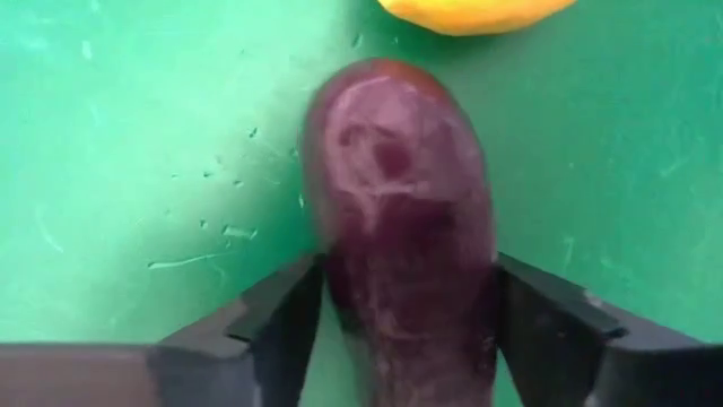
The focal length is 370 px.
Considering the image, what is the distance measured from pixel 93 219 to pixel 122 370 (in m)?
0.082

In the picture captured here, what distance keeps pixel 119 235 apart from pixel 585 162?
0.146m

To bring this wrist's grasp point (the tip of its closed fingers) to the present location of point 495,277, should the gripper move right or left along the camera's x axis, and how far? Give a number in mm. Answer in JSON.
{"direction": "right", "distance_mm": 22}

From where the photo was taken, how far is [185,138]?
0.329ft

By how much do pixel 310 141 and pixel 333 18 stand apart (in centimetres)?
4.1

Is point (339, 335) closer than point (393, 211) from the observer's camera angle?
No

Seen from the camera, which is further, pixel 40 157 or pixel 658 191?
pixel 658 191

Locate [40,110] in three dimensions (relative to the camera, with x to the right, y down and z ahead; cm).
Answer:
(-8.4, -2.5, 9.3)

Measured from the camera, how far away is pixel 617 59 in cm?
12.2

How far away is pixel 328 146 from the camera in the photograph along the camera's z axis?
0.273ft

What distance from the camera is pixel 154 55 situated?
0.317 feet

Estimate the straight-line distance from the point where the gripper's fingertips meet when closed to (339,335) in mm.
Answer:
28

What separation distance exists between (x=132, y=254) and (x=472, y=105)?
10.9 centimetres

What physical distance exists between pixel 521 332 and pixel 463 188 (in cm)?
3.5

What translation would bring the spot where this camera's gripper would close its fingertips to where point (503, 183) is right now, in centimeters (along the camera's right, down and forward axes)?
(3.5, -2.7, 1.0)

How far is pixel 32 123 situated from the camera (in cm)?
9.3

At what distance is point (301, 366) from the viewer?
87 millimetres

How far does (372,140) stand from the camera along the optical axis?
0.080 m

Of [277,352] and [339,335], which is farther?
[339,335]

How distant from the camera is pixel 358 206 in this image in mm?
82

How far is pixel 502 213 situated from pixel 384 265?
0.056 meters

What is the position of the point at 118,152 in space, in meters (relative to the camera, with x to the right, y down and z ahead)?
(-0.066, -0.015, 0.098)

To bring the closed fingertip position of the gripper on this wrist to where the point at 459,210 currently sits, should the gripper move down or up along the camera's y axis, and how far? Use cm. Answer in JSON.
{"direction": "up", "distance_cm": 1.8}

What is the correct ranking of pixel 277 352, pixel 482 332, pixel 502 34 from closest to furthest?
pixel 277 352
pixel 482 332
pixel 502 34

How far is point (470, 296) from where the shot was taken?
0.288 feet

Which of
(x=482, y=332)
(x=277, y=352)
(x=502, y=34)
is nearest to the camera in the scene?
(x=277, y=352)

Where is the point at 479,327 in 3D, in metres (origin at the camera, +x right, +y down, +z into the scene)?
(0.028, 0.029, 0.090)
